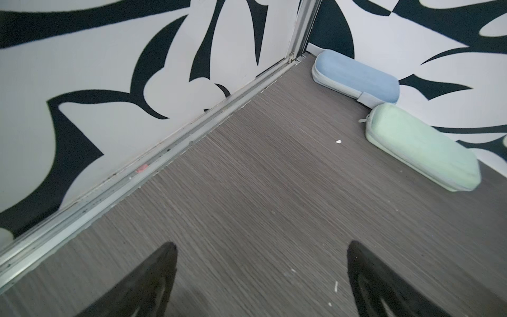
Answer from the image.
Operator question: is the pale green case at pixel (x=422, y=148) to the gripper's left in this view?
No.

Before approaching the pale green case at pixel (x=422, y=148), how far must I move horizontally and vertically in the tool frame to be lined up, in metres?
right 0.270 and down 0.031

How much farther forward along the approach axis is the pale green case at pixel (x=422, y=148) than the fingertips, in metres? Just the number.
0.194

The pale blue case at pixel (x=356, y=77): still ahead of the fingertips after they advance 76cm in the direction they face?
No.

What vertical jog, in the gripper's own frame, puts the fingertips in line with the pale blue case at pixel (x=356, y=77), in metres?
up 0.058

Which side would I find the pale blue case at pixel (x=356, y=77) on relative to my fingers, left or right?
right

